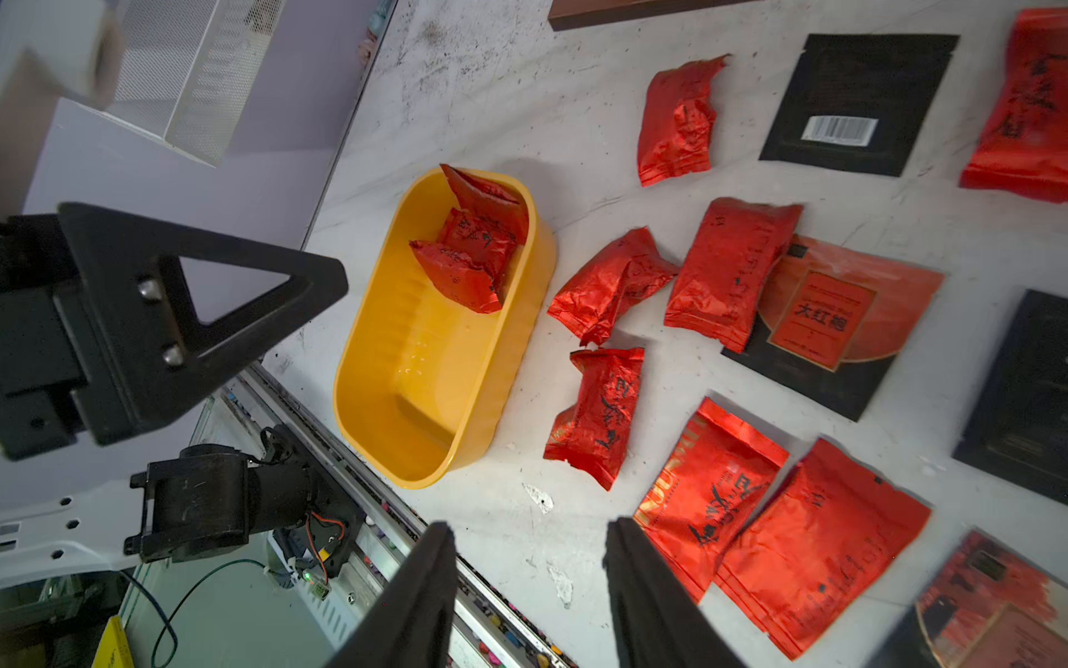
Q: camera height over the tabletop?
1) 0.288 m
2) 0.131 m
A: 1)
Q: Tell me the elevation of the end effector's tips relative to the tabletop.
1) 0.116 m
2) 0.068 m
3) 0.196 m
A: 3)
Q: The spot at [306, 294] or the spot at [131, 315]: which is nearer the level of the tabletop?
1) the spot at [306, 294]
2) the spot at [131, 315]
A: 1)
